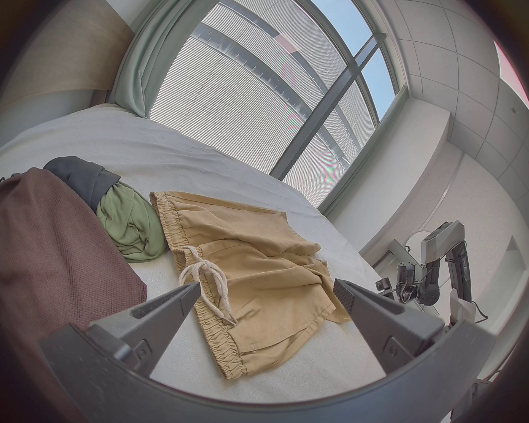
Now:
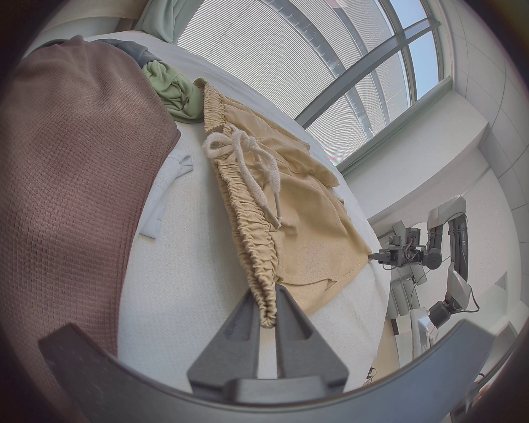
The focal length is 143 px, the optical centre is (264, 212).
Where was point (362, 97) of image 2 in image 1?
[331, 132]
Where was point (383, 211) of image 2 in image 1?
[377, 233]
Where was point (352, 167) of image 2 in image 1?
[337, 200]
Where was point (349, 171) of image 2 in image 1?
[335, 205]
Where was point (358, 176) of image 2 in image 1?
[345, 206]
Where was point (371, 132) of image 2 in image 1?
[347, 162]
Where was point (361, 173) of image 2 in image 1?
[346, 203]
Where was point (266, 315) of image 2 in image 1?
moved
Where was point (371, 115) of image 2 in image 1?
[343, 147]
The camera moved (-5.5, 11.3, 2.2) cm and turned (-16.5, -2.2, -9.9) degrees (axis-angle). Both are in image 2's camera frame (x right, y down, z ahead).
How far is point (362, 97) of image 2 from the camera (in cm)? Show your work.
In image 1: (331, 132)
Lens distortion: too large to triangulate
Depth ~ 109.4 cm
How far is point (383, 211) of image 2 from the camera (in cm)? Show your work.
In image 1: (377, 233)
Lens distortion: too large to triangulate
Depth ~ 166.7 cm
